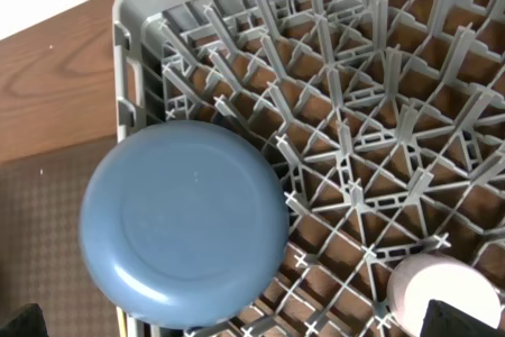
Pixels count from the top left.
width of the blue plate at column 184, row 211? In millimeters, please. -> Around 182 mm
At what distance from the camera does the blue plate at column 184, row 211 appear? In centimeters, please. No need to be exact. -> Around 31 cm
